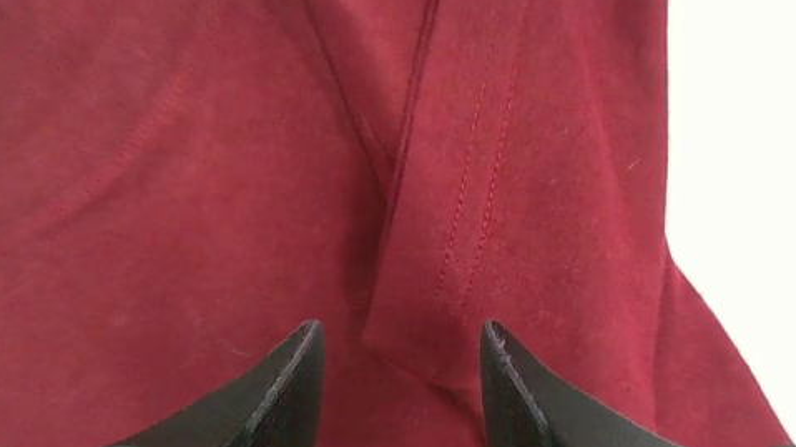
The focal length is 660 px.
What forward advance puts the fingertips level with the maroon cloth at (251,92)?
62 mm

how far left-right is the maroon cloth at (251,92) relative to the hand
40 mm left

